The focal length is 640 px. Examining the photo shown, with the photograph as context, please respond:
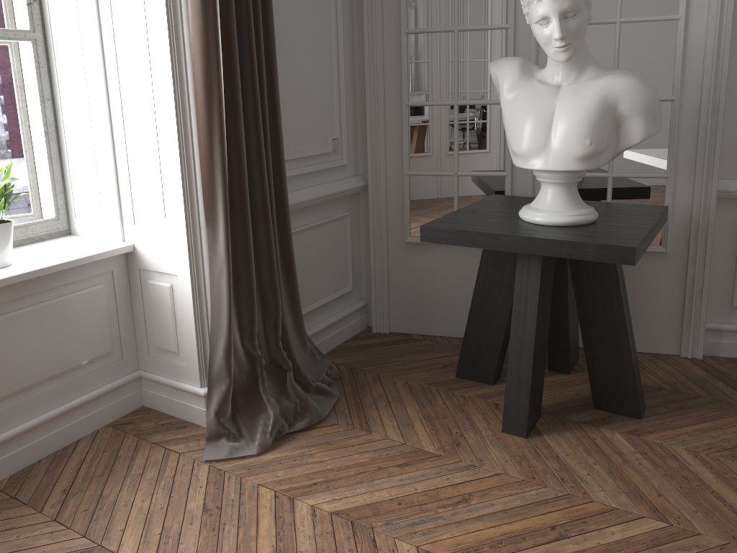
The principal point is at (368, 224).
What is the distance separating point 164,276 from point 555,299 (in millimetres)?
1588

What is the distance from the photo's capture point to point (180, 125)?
2.23m

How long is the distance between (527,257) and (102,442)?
170 cm

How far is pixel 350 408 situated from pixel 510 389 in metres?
0.65

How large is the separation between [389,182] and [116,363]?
1.48m

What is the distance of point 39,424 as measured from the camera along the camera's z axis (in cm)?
224

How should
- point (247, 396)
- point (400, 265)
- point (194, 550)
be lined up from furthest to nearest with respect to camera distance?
point (400, 265)
point (247, 396)
point (194, 550)

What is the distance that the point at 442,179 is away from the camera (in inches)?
121

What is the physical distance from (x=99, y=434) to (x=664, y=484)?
78.6 inches

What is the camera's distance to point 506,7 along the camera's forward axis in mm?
2839

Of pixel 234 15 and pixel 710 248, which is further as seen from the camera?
pixel 710 248

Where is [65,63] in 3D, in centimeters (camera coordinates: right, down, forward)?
(-117, -62, 245)

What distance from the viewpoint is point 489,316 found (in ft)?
8.70

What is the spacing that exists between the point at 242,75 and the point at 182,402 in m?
1.28

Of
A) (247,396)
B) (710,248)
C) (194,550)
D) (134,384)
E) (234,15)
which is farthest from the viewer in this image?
(710,248)

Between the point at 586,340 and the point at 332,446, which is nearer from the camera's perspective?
the point at 332,446

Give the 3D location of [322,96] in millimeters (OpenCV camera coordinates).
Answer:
(-211, -591, 2938)

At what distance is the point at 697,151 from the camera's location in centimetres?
273

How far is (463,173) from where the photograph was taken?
3.03 metres

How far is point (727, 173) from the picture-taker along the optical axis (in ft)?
9.14

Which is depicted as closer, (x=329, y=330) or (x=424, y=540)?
(x=424, y=540)

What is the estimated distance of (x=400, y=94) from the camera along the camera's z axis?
10.0 ft

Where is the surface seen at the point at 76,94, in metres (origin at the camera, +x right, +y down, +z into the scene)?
(-1.12, -0.50, 2.45)
